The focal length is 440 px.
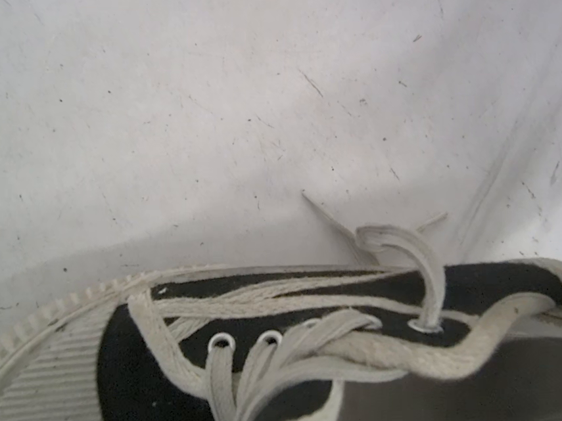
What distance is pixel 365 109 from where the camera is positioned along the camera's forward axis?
0.742 feet

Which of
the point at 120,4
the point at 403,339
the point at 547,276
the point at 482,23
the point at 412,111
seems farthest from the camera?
the point at 482,23

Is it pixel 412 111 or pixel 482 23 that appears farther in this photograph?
pixel 482 23

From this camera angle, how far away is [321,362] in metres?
0.095

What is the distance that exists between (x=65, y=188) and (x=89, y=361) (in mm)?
78

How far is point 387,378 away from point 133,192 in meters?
0.119

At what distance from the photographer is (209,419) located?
0.105 metres

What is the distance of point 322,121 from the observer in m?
0.215

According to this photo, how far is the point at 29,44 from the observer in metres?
0.176

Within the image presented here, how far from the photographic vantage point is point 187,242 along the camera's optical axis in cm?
17.7

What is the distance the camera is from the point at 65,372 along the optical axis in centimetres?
11.1

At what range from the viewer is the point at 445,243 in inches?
8.69

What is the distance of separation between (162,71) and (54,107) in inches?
1.89

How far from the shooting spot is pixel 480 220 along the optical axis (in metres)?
0.231

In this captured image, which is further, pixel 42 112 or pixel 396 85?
pixel 396 85

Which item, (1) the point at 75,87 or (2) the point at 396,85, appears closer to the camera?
(1) the point at 75,87

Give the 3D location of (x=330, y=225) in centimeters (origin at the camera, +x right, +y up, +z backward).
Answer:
(2.1, -0.7, -20.2)

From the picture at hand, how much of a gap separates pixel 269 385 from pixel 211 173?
0.374ft

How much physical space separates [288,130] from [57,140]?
100 millimetres

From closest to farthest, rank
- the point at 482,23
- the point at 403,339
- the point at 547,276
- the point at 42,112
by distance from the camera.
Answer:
1. the point at 403,339
2. the point at 547,276
3. the point at 42,112
4. the point at 482,23

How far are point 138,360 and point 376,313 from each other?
6.3 cm

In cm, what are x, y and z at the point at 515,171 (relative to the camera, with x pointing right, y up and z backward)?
(12.3, 1.9, -24.9)

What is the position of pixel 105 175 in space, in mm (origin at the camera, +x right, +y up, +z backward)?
(-71, 13, -173)
